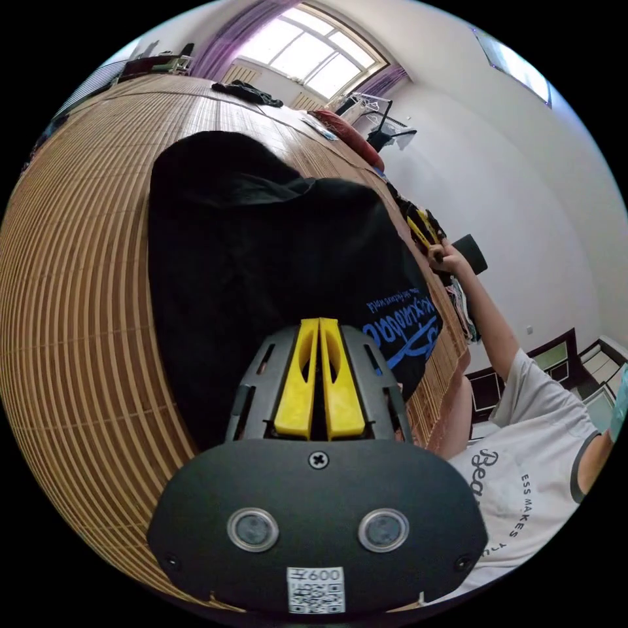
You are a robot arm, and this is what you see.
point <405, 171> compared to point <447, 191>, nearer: point <447, 191>
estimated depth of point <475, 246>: 6.4 feet
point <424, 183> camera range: 8.7 feet
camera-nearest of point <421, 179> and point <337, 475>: point <337, 475>
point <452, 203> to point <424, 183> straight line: 2.2 feet
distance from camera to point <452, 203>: 8.0 feet
